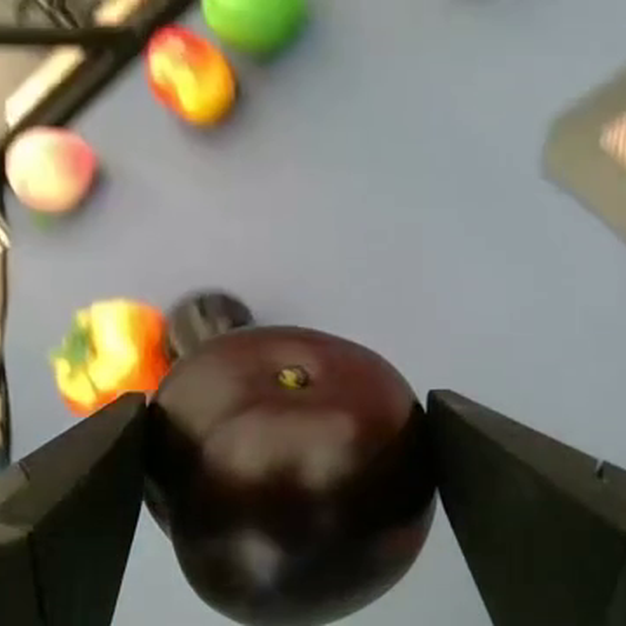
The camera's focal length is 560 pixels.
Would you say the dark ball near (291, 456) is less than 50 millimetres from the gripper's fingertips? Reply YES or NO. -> YES
